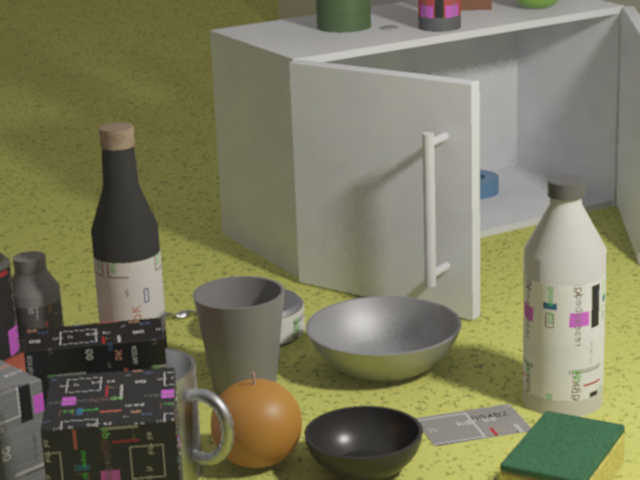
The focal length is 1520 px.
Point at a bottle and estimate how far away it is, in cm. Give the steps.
Location: (125, 236)
Opposite edges: (92, 239), (158, 233)
Apparent size = √((158 - 92)² + (239 - 233)²) = 66 px
Actual size ≈ 5.8 cm
Distance = focal length × actual size / apparent size = 1520 × 5.8 / 66 = 133.6 cm
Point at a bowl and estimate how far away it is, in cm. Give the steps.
Location: (384, 336)
Opposite edges: (310, 339), (456, 339)
Apparent size = 456 - 310 = 146 px
Actual size ≈ 12.9 cm
Distance = focal length × actual size / apparent size = 1520 × 12.9 / 146 = 134.3 cm
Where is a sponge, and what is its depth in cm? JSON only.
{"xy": [566, 450], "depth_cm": 114.4}
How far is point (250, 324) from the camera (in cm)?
130.0
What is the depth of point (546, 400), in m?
1.274
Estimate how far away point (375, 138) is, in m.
1.481
